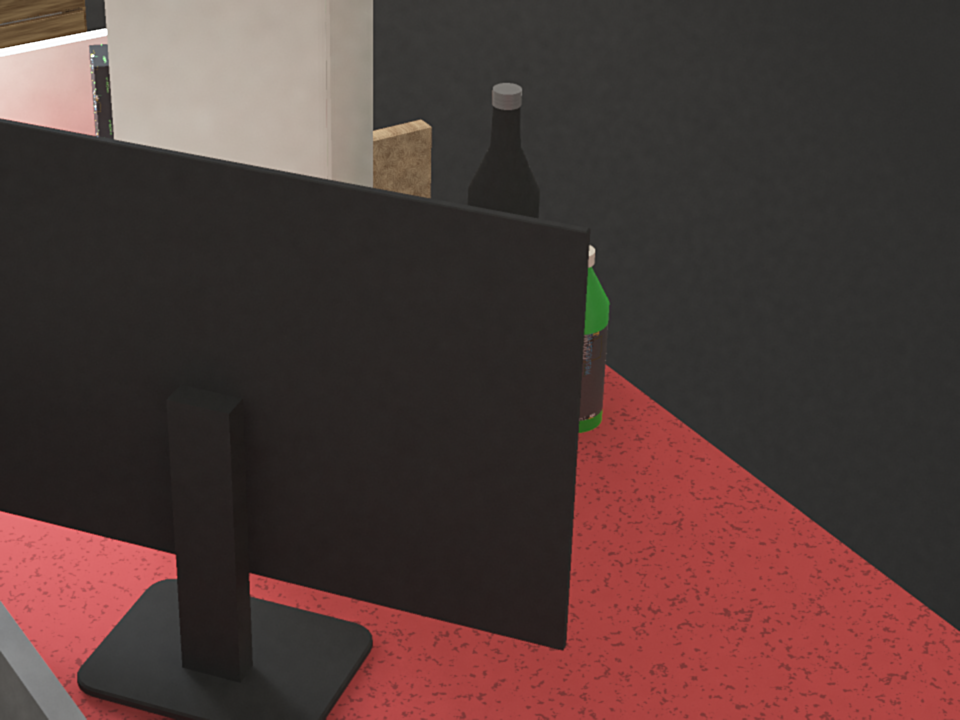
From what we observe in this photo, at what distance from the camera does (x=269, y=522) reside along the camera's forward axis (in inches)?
68.22

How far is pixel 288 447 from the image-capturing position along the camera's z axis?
168.8 cm

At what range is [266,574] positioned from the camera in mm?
1761

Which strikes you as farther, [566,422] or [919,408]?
[919,408]

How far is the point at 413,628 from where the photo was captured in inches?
74.08

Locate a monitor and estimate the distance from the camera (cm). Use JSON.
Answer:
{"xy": [285, 409], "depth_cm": 167.0}

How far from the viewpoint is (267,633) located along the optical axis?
185.4cm

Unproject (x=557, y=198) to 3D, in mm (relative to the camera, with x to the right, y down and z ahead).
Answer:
(162, -337, 4405)

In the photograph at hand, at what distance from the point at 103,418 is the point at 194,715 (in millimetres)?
259

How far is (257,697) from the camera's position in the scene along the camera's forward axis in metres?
1.779

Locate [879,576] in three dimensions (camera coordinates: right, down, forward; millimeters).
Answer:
(372, 202, 1967)

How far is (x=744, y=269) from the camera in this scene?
13.626 ft

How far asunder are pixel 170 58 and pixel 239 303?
29.4cm

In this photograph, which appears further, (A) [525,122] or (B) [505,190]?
(A) [525,122]

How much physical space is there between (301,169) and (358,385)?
1.010 feet

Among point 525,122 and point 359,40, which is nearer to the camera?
point 359,40

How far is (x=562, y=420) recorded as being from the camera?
1.582 m
